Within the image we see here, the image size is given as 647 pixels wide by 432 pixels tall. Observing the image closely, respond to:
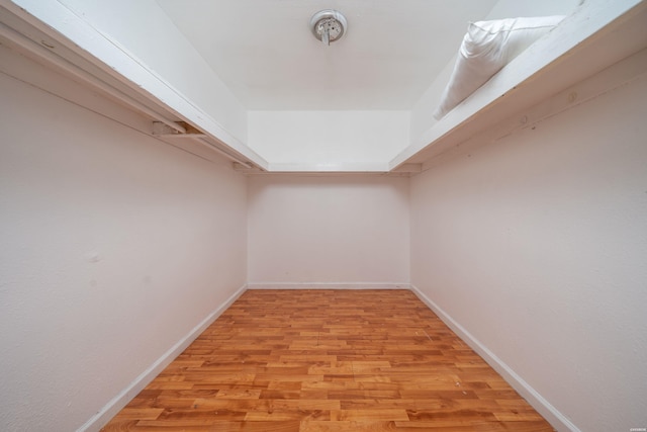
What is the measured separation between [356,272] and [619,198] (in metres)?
2.50

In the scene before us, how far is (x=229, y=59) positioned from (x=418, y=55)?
1.72m

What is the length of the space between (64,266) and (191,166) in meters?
1.09

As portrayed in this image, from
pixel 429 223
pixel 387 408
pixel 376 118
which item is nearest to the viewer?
pixel 387 408

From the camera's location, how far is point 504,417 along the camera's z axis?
3.80 ft

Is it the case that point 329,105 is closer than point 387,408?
No

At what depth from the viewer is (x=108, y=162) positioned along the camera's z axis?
115 cm

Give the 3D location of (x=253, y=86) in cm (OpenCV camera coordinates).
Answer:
(-80, -147, 241)

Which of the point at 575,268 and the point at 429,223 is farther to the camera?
the point at 429,223

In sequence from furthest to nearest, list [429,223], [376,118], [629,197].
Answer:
[376,118] → [429,223] → [629,197]

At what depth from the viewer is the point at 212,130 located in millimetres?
1420

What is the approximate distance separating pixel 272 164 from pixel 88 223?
6.10 feet

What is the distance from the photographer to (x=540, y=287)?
1.18 meters

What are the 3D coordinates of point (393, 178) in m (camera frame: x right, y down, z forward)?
(1.01, -0.54, 3.06)

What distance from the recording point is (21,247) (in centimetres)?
84

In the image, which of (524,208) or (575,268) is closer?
(575,268)

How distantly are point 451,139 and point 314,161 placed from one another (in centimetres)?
176

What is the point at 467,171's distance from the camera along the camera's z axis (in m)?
1.82

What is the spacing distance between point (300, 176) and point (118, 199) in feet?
6.86

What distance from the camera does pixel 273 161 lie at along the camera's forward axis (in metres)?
3.08

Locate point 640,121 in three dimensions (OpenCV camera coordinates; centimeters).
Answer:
(122, -36, 82)

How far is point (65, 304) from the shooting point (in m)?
0.96

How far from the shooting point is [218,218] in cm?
229
